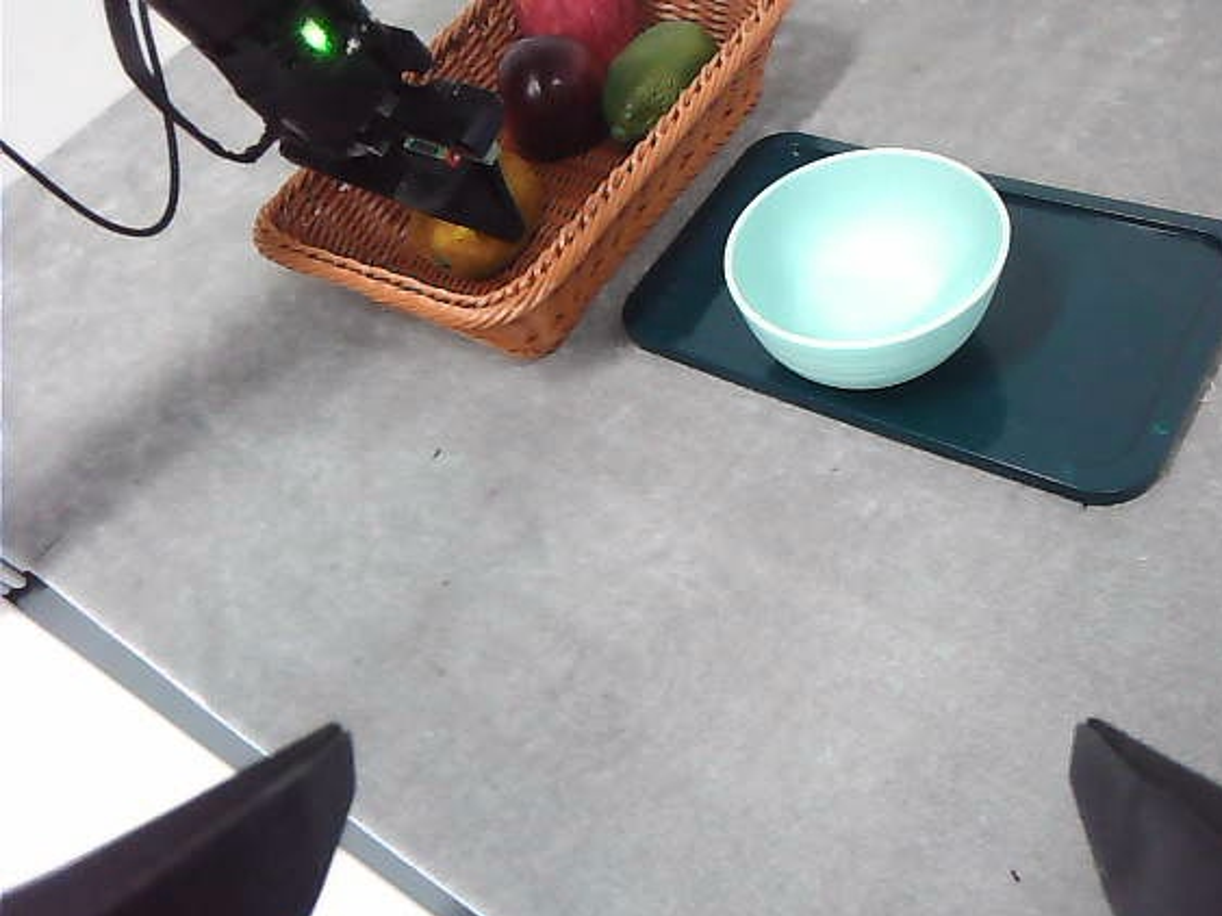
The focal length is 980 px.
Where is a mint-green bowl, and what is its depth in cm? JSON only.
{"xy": [864, 259], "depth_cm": 46.8}
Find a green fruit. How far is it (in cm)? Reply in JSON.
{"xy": [667, 55], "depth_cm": 51.9}
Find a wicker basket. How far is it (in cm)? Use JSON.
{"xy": [339, 233], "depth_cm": 53.8}
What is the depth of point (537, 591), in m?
0.42
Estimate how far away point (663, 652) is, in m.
0.40
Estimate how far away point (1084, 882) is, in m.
0.32
